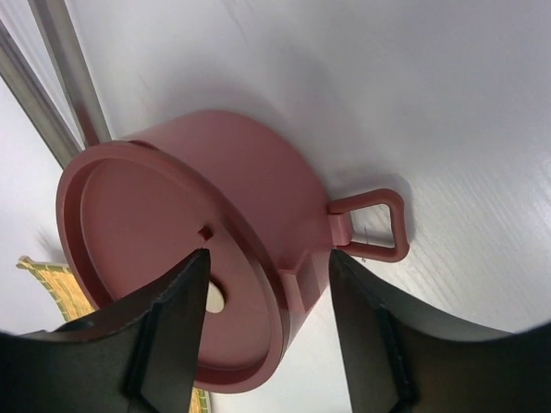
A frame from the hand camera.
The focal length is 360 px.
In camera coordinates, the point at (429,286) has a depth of 18.8 centimetres.
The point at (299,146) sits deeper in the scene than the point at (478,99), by 4.7 centimetres.
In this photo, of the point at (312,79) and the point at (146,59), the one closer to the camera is the point at (312,79).
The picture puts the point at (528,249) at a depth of 15.7 centimetres.
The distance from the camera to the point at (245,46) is 18.0 centimetres.
